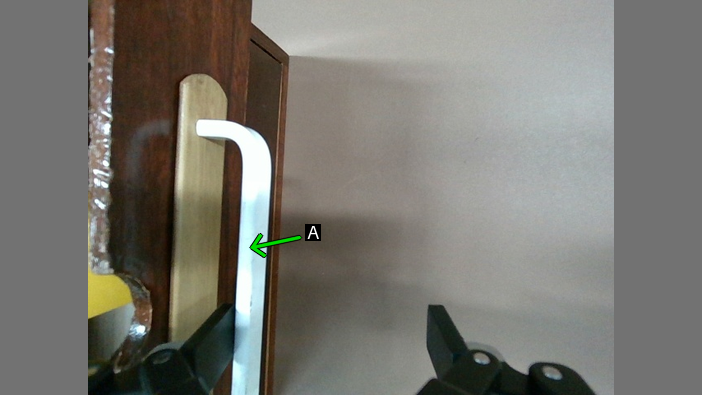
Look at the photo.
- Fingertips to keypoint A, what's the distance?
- 63 mm
